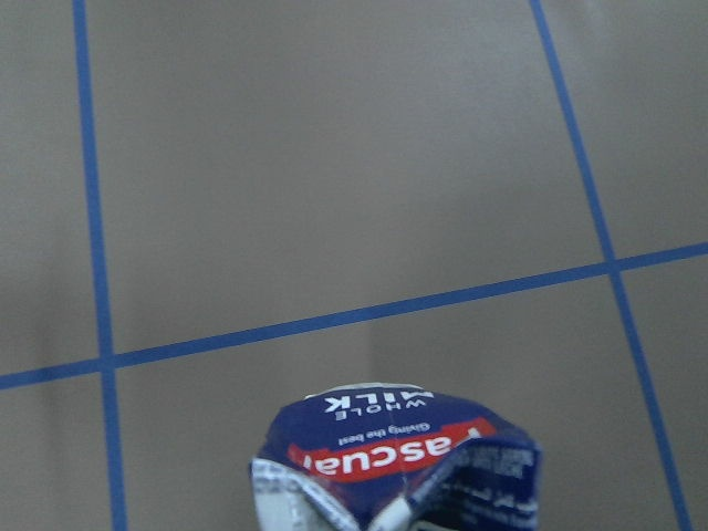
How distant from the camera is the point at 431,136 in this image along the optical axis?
431 mm

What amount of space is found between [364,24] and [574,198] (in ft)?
0.768

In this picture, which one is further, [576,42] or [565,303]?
[576,42]

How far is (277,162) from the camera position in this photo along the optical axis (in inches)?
16.31

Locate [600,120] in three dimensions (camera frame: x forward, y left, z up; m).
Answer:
(0.449, -0.214, 0.130)

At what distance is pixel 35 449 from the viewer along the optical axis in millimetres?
355

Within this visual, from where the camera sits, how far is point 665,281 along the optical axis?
42.3 cm

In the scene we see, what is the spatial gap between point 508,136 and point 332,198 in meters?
0.161

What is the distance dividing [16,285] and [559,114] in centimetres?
45.6

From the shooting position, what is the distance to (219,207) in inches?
15.85

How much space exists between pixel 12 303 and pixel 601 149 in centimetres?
48.4

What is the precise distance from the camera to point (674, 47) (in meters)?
0.472

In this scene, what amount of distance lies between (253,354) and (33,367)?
0.509ft

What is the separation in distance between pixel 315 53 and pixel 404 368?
0.273 m

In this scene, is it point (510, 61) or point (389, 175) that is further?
point (510, 61)

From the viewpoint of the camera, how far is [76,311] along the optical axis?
0.377 meters

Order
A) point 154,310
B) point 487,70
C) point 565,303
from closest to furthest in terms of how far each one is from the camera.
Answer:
point 154,310, point 565,303, point 487,70

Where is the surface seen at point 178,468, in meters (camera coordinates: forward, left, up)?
(0.361, 0.124, -0.140)

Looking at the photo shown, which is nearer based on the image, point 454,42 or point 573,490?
point 573,490

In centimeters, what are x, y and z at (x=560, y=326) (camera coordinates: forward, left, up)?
(40.7, -16.3, -4.6)

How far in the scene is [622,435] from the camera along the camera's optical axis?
0.394m

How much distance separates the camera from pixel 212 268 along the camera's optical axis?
392mm

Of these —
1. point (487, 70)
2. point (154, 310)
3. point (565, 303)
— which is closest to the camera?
point (154, 310)
